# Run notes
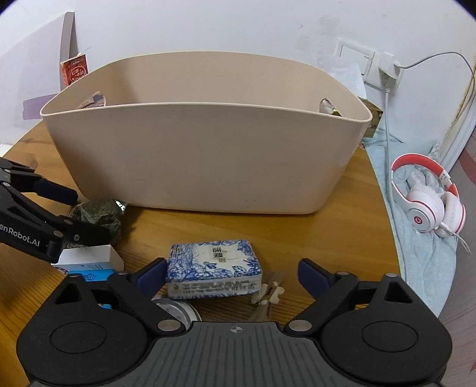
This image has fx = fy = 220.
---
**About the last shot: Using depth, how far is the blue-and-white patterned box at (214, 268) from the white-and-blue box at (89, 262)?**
9.5 cm

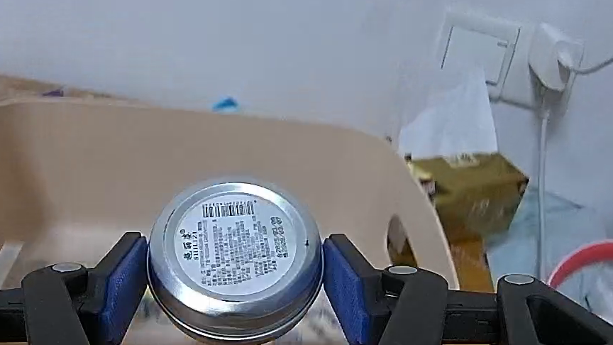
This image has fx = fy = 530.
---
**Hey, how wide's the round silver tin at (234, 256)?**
4.3 cm

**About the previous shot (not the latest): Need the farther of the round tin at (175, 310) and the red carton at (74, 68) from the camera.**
the red carton

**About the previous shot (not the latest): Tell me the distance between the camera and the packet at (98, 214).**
16.5 cm

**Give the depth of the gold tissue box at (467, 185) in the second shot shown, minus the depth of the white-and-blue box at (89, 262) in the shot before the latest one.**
28.4 cm

